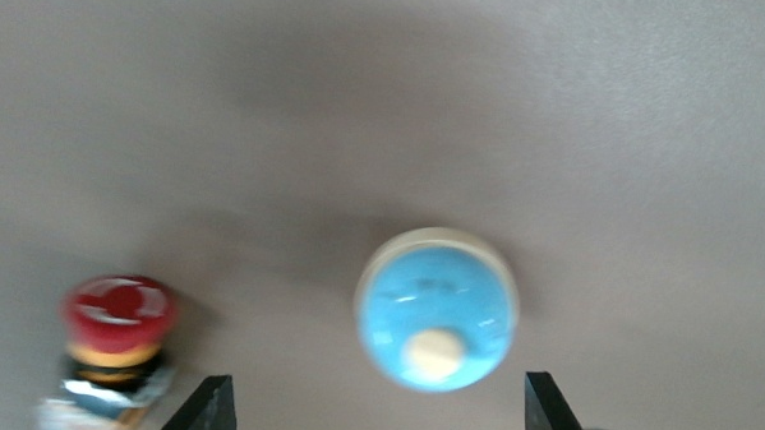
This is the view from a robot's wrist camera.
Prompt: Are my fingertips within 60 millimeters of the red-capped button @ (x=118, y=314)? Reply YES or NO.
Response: NO

